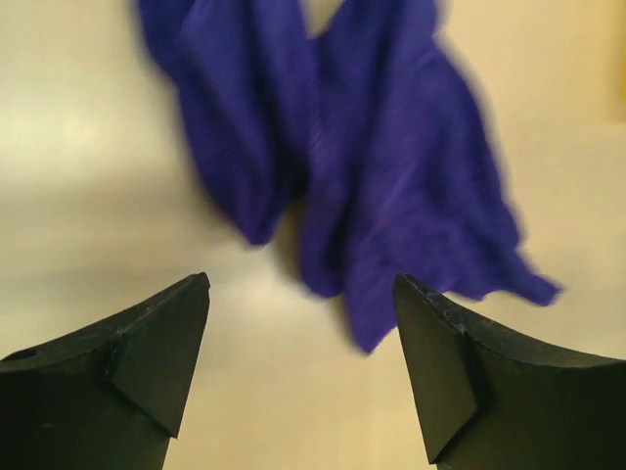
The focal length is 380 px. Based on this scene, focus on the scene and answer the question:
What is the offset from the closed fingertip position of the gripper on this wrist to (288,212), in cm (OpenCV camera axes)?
(-1.1, -3.3, 8.0)

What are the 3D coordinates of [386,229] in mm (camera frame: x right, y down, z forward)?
(47, -7, 252)

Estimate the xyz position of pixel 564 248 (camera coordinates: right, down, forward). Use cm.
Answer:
(23.7, 0.7, 36.0)

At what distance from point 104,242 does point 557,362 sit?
19.3 cm

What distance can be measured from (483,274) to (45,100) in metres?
0.31

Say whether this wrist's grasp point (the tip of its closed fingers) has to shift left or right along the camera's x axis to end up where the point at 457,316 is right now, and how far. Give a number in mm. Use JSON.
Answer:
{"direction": "right", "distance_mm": 42}

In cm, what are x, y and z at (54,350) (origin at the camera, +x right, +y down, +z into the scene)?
(-5.3, 2.2, 7.7)

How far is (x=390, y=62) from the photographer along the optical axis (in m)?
0.22

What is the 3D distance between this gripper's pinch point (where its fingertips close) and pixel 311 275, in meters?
0.09

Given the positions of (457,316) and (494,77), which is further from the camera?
(494,77)

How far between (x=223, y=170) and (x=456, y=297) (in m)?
0.21

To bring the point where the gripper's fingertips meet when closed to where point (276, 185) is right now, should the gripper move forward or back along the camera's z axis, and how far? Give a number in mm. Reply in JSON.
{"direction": "forward", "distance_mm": 58}

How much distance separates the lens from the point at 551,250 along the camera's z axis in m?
0.35

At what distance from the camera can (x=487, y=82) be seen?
0.28 m

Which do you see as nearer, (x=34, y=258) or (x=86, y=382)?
(x=86, y=382)

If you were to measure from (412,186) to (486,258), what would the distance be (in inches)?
4.03

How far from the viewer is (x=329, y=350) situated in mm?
258

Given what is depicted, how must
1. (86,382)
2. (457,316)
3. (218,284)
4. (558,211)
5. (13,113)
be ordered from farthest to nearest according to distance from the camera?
(558,211)
(218,284)
(13,113)
(457,316)
(86,382)

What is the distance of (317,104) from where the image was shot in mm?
206

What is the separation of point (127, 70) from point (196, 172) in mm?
57

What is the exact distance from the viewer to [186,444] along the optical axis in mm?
224

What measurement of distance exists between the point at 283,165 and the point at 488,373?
0.16 metres

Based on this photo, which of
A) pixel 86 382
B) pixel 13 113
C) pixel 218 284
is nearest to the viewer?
pixel 86 382

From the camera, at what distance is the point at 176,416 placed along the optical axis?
0.12 metres

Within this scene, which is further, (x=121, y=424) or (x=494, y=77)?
(x=494, y=77)

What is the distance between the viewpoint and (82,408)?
0.228 feet

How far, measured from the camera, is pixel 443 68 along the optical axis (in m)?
0.25
